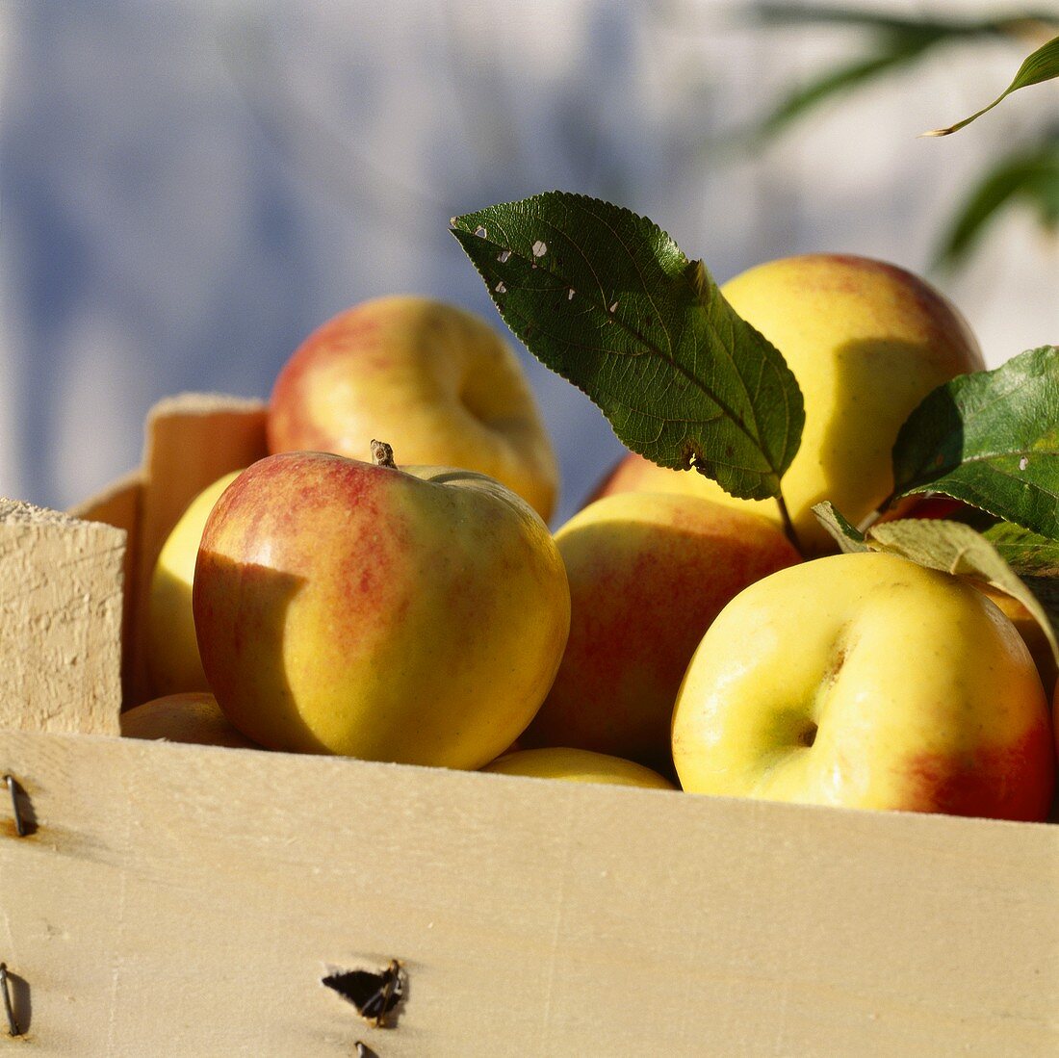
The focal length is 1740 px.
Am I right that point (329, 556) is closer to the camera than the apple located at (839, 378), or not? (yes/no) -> Yes
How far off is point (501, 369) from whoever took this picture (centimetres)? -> 50.7
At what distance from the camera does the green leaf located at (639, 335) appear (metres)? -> 0.353
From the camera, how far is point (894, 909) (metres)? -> 0.288
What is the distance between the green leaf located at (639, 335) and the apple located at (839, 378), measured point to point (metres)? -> 0.060
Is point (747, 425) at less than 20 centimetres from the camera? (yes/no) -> No
